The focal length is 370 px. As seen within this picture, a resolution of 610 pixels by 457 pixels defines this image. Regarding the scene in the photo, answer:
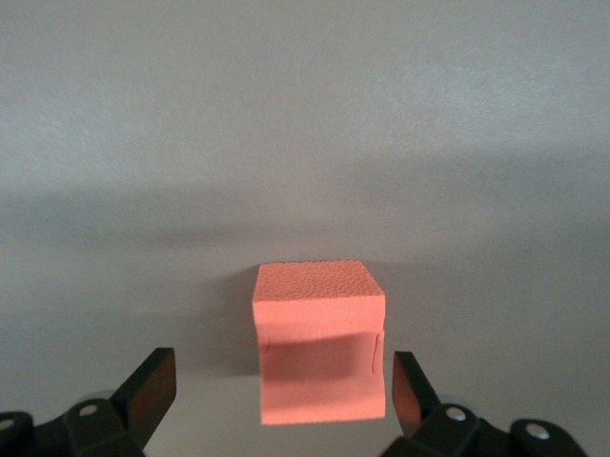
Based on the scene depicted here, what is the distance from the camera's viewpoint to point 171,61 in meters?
0.192

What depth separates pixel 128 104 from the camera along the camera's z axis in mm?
196

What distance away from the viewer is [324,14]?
0.190 metres

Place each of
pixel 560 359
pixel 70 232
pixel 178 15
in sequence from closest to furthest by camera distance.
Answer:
pixel 178 15 → pixel 70 232 → pixel 560 359

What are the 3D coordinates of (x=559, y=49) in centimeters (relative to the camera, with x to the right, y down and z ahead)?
(13.6, -9.9, 19.8)

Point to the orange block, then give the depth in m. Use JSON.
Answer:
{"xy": [320, 354], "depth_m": 0.163}

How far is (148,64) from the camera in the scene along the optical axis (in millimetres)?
192

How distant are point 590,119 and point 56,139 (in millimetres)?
295

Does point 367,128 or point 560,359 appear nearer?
point 367,128

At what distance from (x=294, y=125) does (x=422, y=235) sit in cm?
9.7

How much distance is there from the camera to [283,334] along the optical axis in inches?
6.31

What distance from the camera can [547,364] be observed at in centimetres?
23.6

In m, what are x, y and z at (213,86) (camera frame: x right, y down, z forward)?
(-0.050, -0.078, 0.196)

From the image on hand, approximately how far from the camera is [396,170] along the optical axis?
0.208m

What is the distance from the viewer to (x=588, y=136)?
208mm

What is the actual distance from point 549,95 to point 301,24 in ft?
0.463

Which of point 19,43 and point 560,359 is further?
point 560,359

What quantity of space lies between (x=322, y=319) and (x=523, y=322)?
14.7 centimetres
